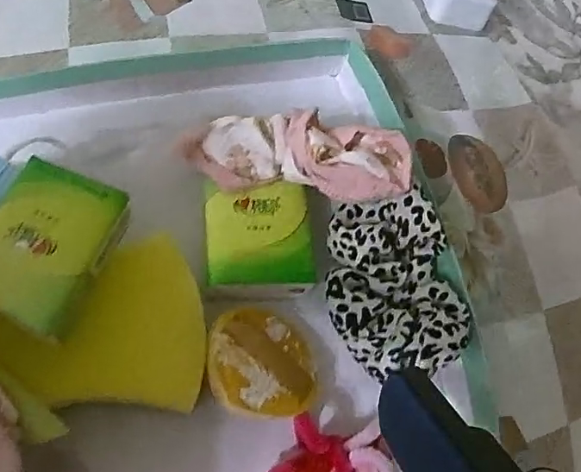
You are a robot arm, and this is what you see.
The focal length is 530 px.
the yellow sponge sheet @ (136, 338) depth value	7.6 in.
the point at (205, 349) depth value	7.9 in.
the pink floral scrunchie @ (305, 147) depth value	8.0 in.
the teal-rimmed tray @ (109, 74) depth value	10.0 in.
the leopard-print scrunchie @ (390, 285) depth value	9.0 in.
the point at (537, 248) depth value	11.5 in.
